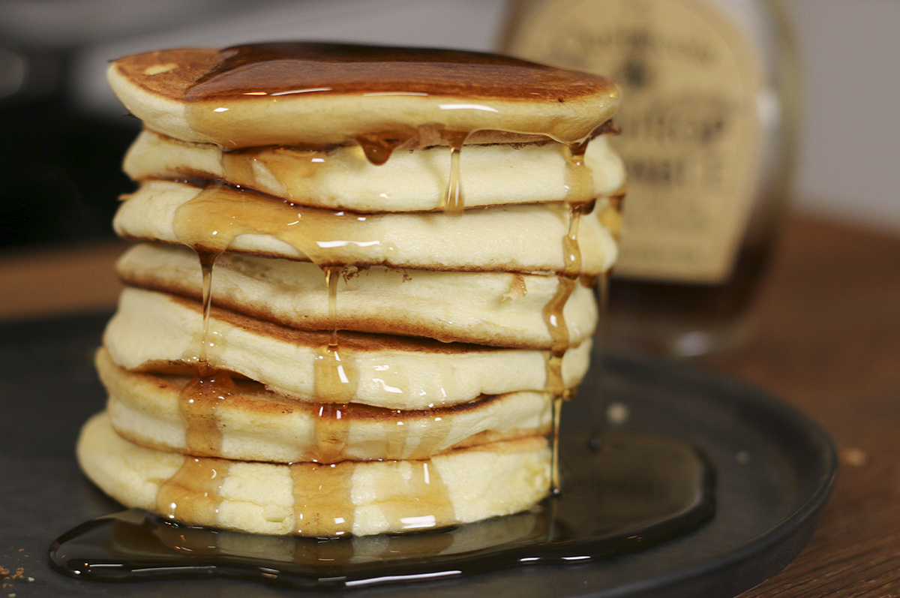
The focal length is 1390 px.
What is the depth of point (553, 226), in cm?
29.8
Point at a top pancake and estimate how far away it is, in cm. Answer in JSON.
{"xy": [352, 97], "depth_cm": 26.9}
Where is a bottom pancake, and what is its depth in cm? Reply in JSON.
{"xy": [319, 488], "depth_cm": 29.1}
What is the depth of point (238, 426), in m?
0.290
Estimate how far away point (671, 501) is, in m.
0.309
